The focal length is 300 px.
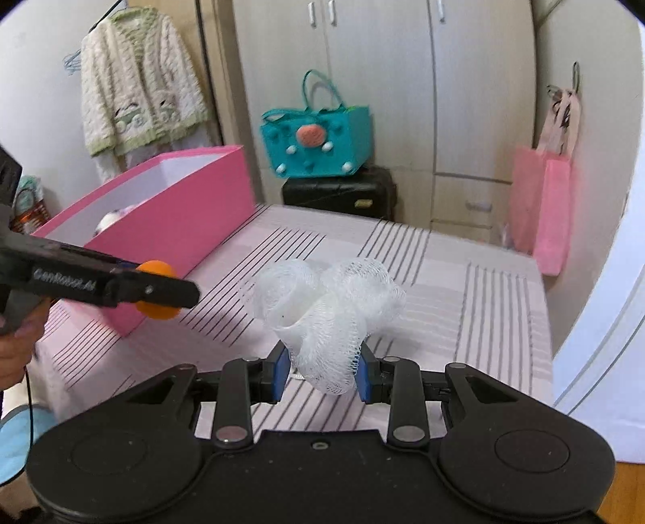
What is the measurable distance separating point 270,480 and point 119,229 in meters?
0.284

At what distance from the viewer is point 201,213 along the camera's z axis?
13.81 inches

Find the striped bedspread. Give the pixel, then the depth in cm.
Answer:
(444, 290), 28.7 cm

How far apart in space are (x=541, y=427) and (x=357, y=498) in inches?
1.77

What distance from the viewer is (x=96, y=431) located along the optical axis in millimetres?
47

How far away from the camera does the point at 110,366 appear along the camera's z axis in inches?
9.38

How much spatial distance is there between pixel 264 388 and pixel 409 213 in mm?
1106

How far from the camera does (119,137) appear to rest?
0.883m

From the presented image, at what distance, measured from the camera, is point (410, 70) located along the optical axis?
0.763 m

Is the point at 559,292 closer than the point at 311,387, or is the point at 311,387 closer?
the point at 311,387

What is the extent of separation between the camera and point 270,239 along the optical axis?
0.394m

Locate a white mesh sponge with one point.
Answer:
(327, 315)

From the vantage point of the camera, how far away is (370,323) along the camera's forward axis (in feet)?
0.447

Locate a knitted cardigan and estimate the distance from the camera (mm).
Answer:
[137, 89], 844 mm

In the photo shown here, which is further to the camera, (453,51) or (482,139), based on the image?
(482,139)

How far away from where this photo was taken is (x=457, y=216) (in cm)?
102.9

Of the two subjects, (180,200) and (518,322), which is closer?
(518,322)

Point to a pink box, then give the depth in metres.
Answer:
[161,214], 0.291 metres

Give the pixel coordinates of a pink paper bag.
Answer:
(544,210)

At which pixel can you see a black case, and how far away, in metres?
[343, 194], 0.893 metres

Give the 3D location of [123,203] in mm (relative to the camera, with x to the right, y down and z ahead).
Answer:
(-333, -131, 421)

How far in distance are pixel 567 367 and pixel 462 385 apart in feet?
2.041

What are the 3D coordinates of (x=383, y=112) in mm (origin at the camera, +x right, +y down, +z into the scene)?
(217, -567, 888)
